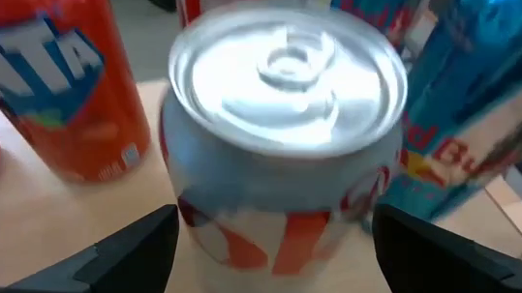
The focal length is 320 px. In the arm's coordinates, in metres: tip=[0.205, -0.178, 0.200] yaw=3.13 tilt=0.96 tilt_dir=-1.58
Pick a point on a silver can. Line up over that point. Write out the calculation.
Silver can: pixel (282, 139)
Where the gripper would land: (283, 222)
Offset right in the picture ~ -0.005 m
Offset up in the picture ~ -0.003 m
Picture right, in the arm's axes = (cos(yaw), sin(yaw)) = (cos(3.13), sin(3.13)) = (-1.000, 0.012)
Picture up, in the arm's axes = (-sin(yaw), cos(yaw)) = (-0.012, -1.000)
Move = offset right * picture right + offset up * picture up = -0.005 * (-1.000, 0.012) + (-0.003) * (-0.012, -1.000) = (0.005, 0.003) m
Goal = tip + move = (0.205, -0.178) + (0.005, 0.003) = (0.210, -0.175) m
Length of the move = sqrt(0.005**2 + 0.003**2) = 0.006 m
Lined up already (within 0.02 m)? 0.006 < 0.02, so yes
